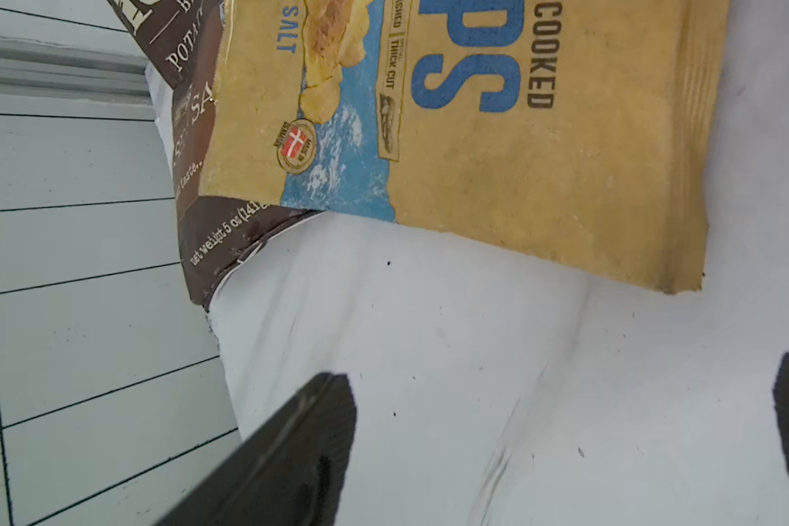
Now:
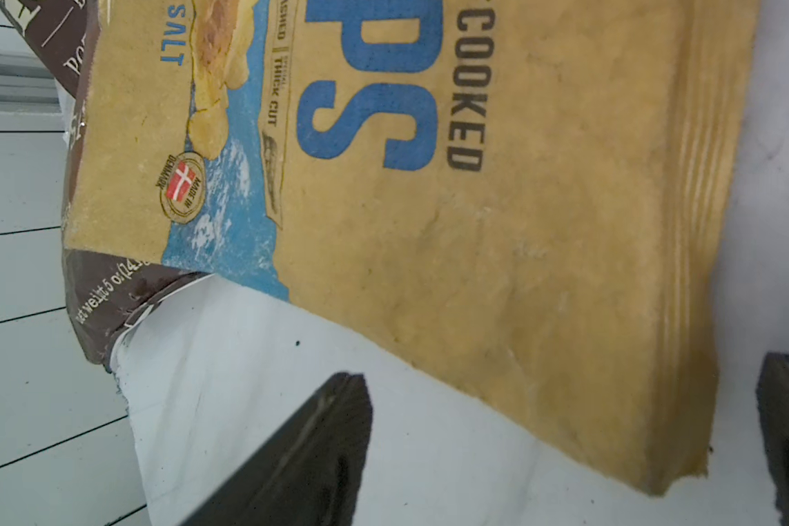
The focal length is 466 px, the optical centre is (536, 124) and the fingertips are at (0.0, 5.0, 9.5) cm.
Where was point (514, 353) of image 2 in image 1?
[578, 217]
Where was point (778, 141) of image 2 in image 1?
[744, 82]
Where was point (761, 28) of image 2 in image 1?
[732, 12]
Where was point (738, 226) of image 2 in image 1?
[719, 137]
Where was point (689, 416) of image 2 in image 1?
[690, 249]
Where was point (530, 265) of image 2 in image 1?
[588, 162]
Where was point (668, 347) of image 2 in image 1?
[676, 203]
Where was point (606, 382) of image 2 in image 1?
[638, 225]
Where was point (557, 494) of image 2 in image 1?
[598, 335]
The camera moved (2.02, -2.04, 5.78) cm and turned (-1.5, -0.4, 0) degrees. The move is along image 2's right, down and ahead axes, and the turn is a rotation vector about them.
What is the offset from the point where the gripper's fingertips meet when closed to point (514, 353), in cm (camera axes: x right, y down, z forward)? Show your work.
Match in image 1: (578, 217)
Lens distortion: small
Corrected for the turn = (578, 217) rotated by (1.5, 0.4, 0) degrees = (581, 204)
Parallax in y = 204 - 353 = -149 px
Pixels from centre = 204 - 124 = 80 px
Depth = (focal length * move down - pixels from centre * move ahead) / parallax = (466 * (-2.04) - 80 * 5.78) / (-149) = (-950.64 - 462.4) / (-149) = -1413.04 / (-149) = 9.5 cm
Right of the camera ≈ -0.4 cm
Down from the camera ≈ 4.3 cm
Offset = (right, down, depth) - fingertips = (-0.4, 4.3, 9.5) - (0.0, 5.0, 9.5) = (-0.4, -0.7, 0.0) cm
Between the fingers? yes
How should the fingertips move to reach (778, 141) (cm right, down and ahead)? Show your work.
Match in image 1: (744, 82)
Lens distortion: small
Corrected for the turn = (744, 82) rotated by (1.5, 0.4, 0) degrees = (748, 70)
Parallax in y = 70 - 141 = -71 px
Pixels from centre = 70 - 124 = -54 px
Depth = (focal length * move down - pixels from centre * move ahead) / parallax = (466 * (-2.04) - (-54) * 5.78) / (-71) = (-950.64 - (-312.12)) / (-71) = -638.52 / (-71) = 9.0 cm
Right of the camera = (x - centre x) * depth / focal length = (778 - 536) * 9.0 / 466 = 4.7 cm
Down from the camera = (y - centre y) * depth / focal length = (141 - 124) * 9.0 / 466 = 0.3 cm
Offset = (right, down, depth) - fingertips = (4.7, 0.3, 9.0) - (0.0, 5.0, 9.5) = (4.7, -4.7, -0.5) cm
Between the fingers? no
